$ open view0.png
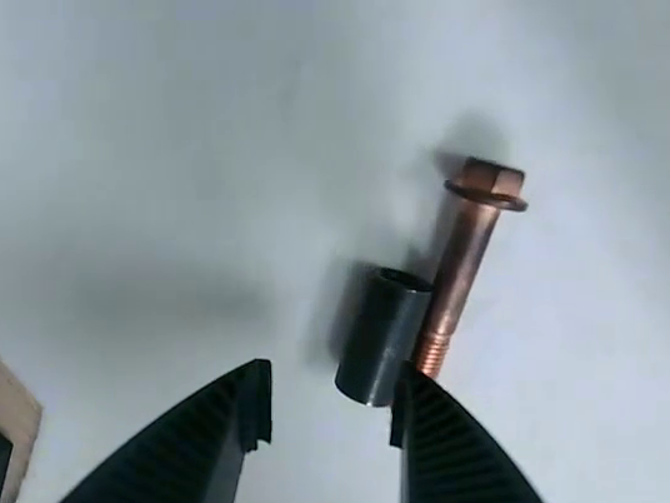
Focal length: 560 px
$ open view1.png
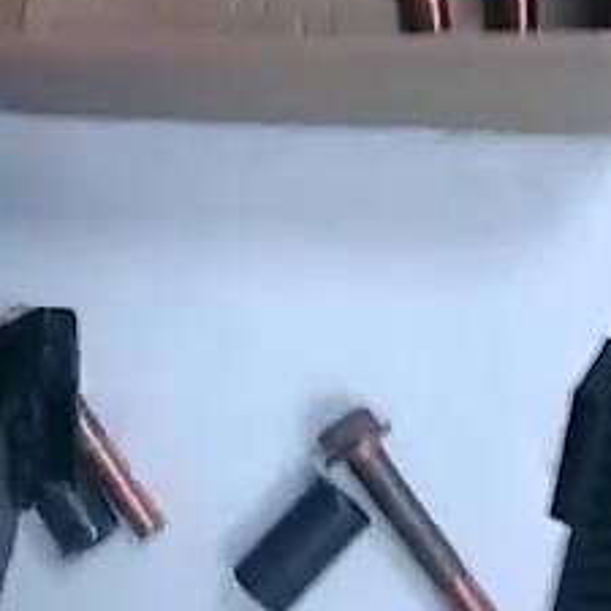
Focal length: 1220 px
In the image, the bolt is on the right.
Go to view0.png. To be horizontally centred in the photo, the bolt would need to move left.
